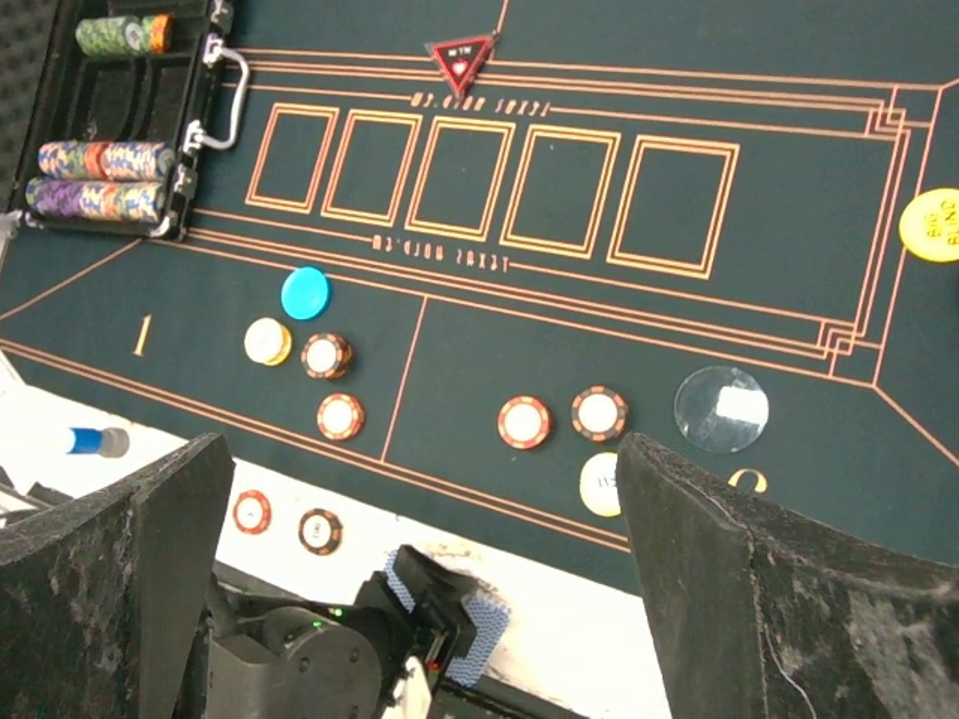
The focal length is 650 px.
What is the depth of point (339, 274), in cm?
60.7
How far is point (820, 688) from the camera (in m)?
0.068
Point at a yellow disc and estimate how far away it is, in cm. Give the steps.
Position in the image: (946, 223)
Edges: (944, 189), (944, 261)
Apparent span = 261 - 189 = 72 px
Physical span: about 5.1 cm
Distance from the camera = focal length * physical span / apparent span = 650 * 5.1 / 72 = 46.0 cm
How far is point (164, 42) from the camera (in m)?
0.683
